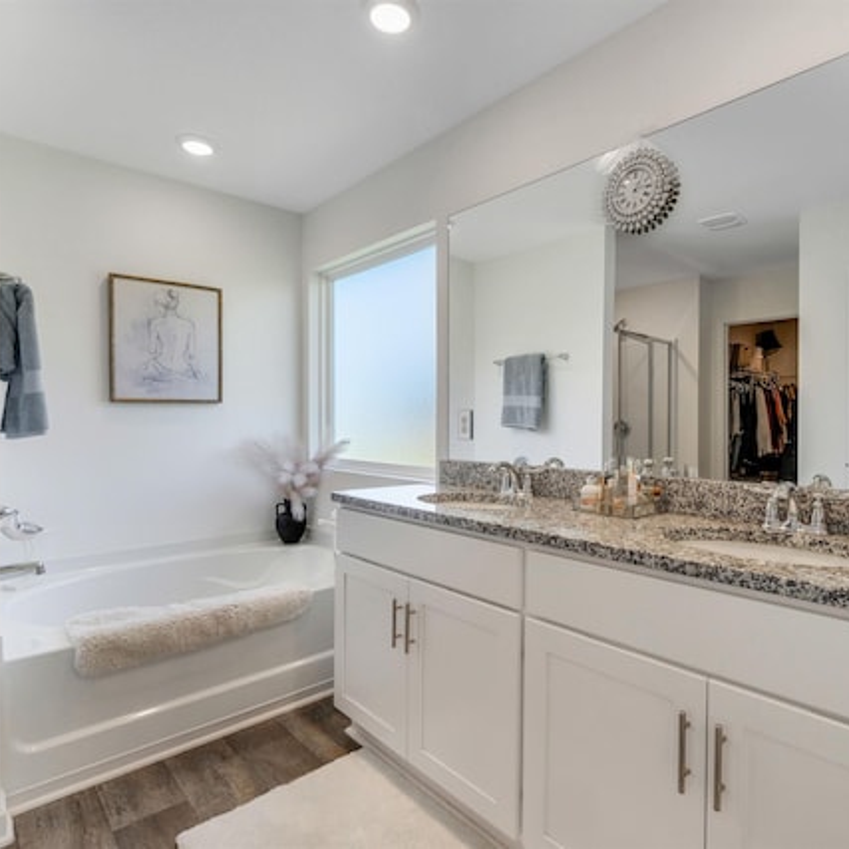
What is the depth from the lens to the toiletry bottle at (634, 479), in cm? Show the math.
Edges: (633, 458), (633, 506)
Actual size parallel to the image plane ≈ 14.6 cm
Size in the image = 506 − 458 = 48 px
Focal length ≈ 550 px
Distance from the camera = focal length × actual size ÷ size in the image = 550 × 14.6 ÷ 48 = 167.3 cm
